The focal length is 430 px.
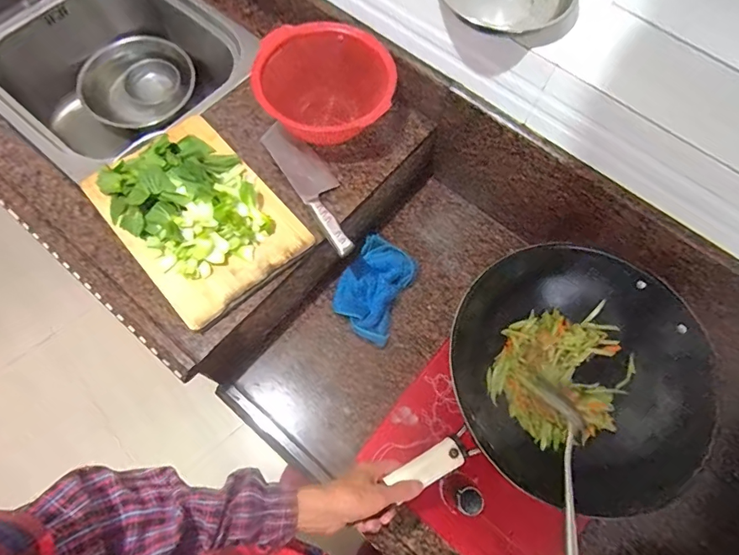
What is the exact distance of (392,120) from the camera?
75.1 centimetres

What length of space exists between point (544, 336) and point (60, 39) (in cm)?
109.4

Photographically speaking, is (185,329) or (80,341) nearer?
(185,329)

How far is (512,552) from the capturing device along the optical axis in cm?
62.1

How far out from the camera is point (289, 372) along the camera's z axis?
0.715m

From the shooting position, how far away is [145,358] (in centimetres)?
186.8

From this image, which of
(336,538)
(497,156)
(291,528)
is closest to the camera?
(291,528)

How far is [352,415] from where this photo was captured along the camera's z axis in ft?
2.270

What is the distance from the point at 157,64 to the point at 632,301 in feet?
3.500

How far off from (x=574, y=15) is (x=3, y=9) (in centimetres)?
108.5

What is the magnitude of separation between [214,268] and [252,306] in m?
0.076

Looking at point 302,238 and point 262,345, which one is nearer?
point 302,238

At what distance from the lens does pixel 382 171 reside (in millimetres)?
717

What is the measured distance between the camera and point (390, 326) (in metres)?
0.743

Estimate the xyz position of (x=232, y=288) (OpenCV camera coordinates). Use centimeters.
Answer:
(-19.5, 1.5, 61.5)

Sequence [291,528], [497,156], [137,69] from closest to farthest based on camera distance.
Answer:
[291,528], [497,156], [137,69]

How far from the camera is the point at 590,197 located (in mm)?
650

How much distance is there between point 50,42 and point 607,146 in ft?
3.433

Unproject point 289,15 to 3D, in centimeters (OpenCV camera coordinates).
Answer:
(-14.1, -46.0, 76.6)

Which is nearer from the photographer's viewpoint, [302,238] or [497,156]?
[302,238]

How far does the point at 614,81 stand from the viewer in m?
0.580

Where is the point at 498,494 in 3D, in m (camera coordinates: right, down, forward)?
(0.192, 0.322, 0.643)

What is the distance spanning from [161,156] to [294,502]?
509 millimetres
